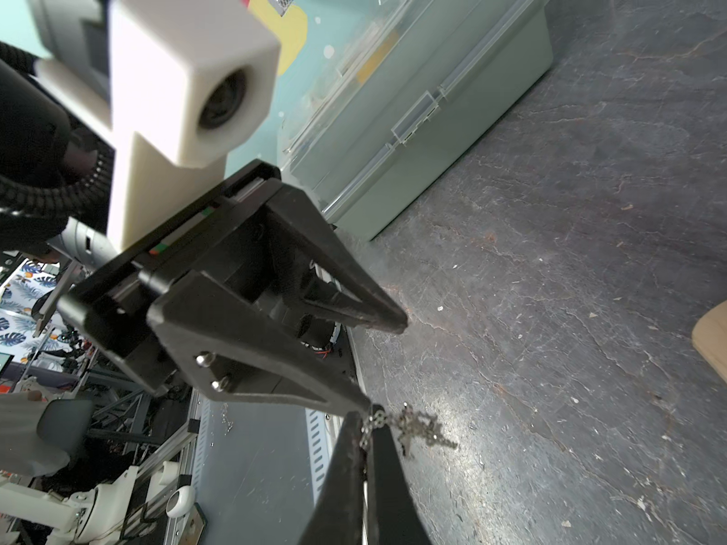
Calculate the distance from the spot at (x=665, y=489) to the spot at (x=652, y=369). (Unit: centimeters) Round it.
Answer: 8
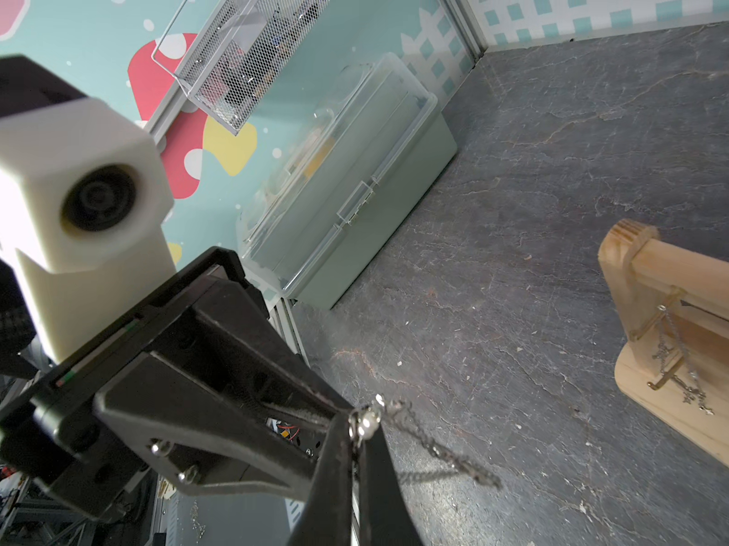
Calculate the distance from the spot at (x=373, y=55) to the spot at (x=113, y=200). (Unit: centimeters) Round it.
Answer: 71
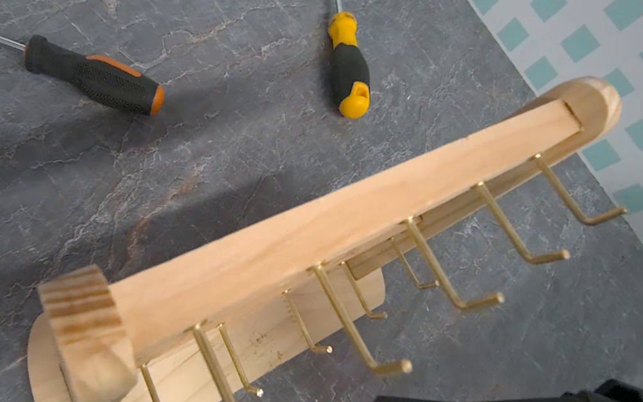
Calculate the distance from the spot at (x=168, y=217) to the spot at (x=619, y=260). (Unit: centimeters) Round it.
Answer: 48
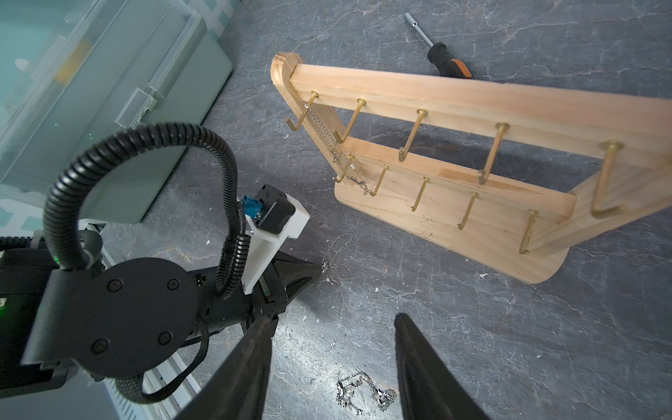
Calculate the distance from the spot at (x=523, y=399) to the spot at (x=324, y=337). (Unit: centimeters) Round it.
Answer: 20
